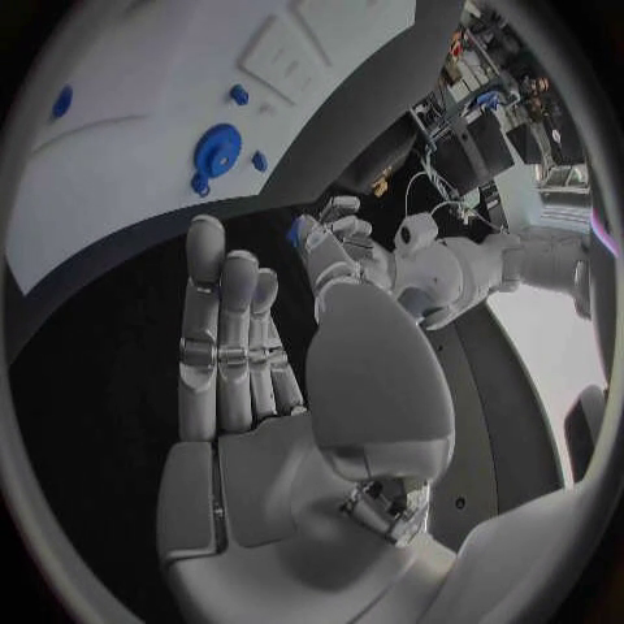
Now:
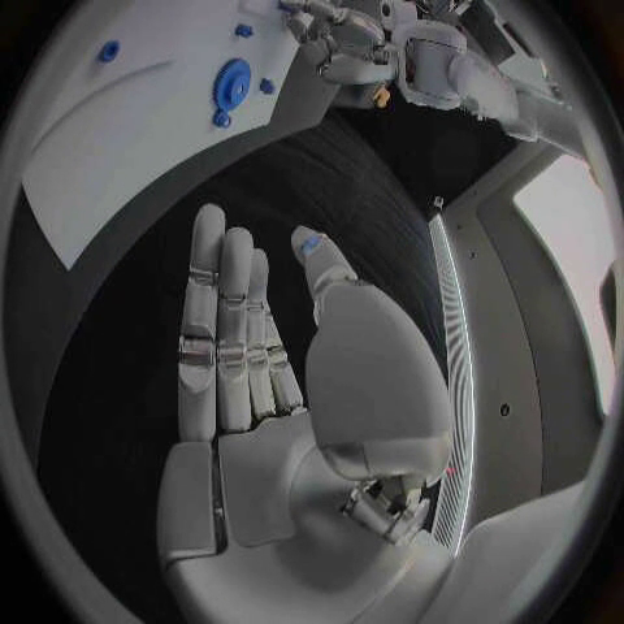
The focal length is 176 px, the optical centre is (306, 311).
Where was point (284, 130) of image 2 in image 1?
[273, 203]
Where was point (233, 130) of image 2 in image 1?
[212, 197]
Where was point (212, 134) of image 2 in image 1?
[187, 197]
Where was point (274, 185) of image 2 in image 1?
[259, 244]
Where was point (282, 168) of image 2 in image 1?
[271, 229]
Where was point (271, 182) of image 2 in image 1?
[256, 240]
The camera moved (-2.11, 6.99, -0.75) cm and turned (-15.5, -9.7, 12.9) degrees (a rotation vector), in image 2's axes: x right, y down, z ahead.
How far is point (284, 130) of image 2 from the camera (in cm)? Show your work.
Match in image 1: (273, 203)
Lens distortion: too large to triangulate
Estimated depth ≈ 37.4 cm
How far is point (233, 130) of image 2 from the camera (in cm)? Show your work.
Match in image 1: (212, 197)
Lens distortion: too large to triangulate
Estimated depth ≈ 21.2 cm
